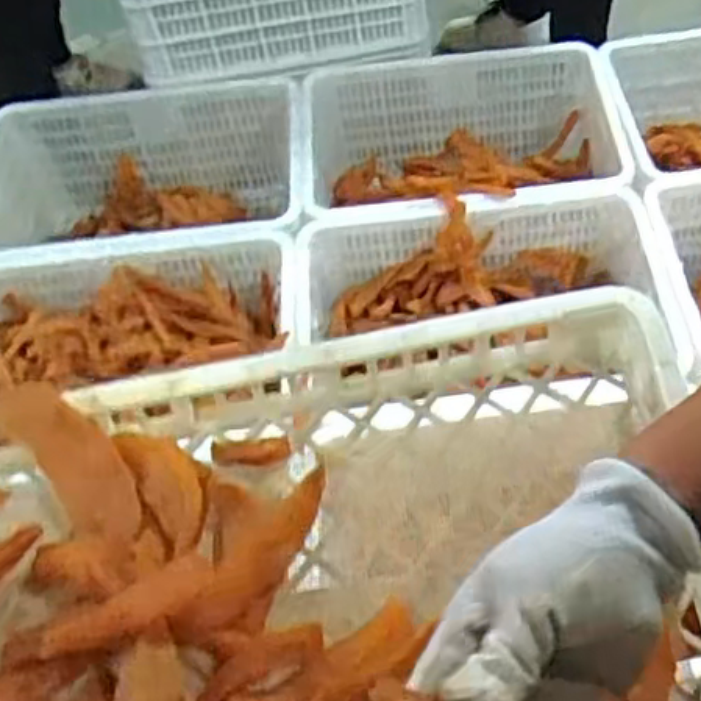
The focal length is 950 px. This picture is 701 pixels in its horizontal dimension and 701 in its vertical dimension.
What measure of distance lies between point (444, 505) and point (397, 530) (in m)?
0.031

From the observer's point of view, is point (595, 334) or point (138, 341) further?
point (138, 341)

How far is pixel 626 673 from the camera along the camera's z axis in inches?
15.76

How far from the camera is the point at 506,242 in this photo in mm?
1475

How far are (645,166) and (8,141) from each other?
42.86 inches

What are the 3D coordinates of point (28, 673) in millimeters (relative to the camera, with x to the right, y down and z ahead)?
(-159, 161, 534)

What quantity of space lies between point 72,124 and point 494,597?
5.021 feet

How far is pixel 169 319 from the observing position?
4.900 feet

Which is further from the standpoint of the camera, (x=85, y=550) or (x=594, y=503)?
(x=85, y=550)

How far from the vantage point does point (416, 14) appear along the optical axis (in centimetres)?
165.2

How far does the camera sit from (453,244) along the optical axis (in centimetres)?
144.0

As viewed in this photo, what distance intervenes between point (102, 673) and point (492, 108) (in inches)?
53.87

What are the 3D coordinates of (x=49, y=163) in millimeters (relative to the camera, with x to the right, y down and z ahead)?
(-537, -345, 1779)

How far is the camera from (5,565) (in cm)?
56.9

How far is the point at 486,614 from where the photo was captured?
1.272 feet

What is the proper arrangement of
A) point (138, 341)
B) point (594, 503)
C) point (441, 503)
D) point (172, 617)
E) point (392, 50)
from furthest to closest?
point (392, 50), point (138, 341), point (441, 503), point (172, 617), point (594, 503)

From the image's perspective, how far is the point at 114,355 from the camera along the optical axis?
4.639 feet

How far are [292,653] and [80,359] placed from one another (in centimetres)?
102.9

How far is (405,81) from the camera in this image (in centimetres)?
166.6

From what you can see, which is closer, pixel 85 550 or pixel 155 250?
pixel 85 550

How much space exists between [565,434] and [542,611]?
0.219 metres

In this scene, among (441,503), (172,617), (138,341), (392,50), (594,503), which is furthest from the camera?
(392,50)

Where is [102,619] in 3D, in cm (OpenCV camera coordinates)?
(-12.0, 13.0, 51.4)
